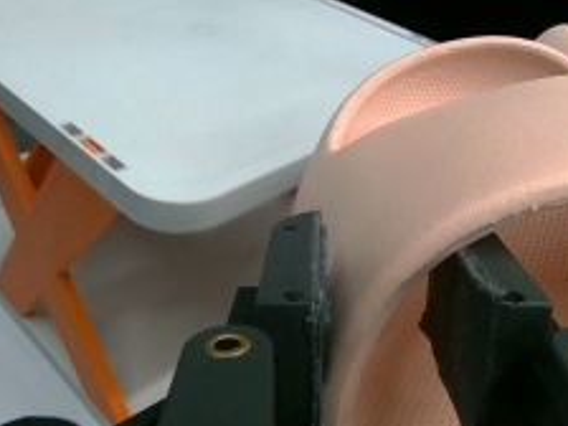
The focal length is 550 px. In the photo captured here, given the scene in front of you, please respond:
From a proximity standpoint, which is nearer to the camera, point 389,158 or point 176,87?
point 389,158

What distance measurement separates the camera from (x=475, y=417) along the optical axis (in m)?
0.08

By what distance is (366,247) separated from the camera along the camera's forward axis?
9.1 centimetres

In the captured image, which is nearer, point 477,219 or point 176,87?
point 477,219

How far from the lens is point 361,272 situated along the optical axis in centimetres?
8.9

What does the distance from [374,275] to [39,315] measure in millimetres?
304

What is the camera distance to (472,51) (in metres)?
0.18

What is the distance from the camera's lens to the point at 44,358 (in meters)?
0.33

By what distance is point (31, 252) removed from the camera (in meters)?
0.28

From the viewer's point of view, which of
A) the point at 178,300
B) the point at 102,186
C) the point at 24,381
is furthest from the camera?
the point at 178,300

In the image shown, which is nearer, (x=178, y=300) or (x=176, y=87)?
(x=176, y=87)

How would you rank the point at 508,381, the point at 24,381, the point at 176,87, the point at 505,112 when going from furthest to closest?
the point at 24,381 → the point at 176,87 → the point at 505,112 → the point at 508,381

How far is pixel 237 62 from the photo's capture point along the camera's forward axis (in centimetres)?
28.4

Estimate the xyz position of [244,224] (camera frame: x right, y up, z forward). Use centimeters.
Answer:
(-3.0, -0.9, 44.2)

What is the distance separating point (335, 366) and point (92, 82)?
0.645 feet

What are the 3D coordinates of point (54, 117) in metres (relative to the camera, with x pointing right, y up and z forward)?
(-0.084, 0.035, 0.212)

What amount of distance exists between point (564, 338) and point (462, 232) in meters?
0.02

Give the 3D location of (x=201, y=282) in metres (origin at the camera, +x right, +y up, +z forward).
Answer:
(-0.056, -0.048, 0.385)

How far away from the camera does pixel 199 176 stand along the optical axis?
0.20m

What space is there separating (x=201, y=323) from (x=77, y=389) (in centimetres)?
8.1

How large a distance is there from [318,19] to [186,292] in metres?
0.20

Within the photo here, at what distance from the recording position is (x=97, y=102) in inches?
8.98

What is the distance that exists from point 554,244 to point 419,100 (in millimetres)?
63
